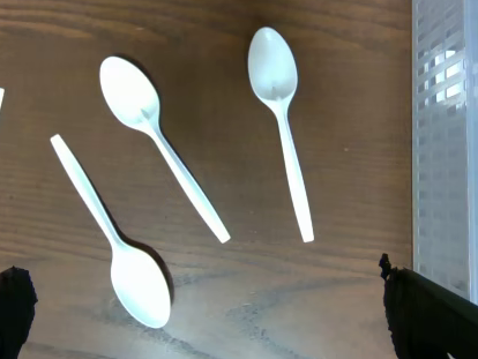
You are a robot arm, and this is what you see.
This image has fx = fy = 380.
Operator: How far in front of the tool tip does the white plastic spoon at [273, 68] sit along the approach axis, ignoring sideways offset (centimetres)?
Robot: The white plastic spoon at [273, 68] is 22.4 centimetres ahead.
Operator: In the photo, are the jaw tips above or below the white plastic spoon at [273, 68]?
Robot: In the photo, the jaw tips are below the white plastic spoon at [273, 68].
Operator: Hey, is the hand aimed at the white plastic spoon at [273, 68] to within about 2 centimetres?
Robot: no
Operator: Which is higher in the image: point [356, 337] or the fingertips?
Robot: In the image, the fingertips appear higher than point [356, 337].
